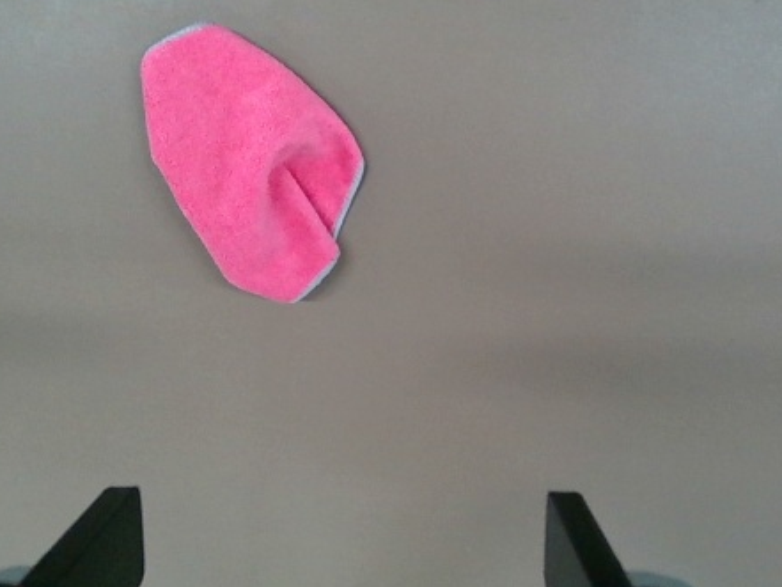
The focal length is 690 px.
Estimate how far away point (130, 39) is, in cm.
53.7
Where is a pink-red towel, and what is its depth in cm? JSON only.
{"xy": [259, 164], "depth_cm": 52.6}
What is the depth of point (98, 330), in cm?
59.0
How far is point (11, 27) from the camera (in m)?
0.532
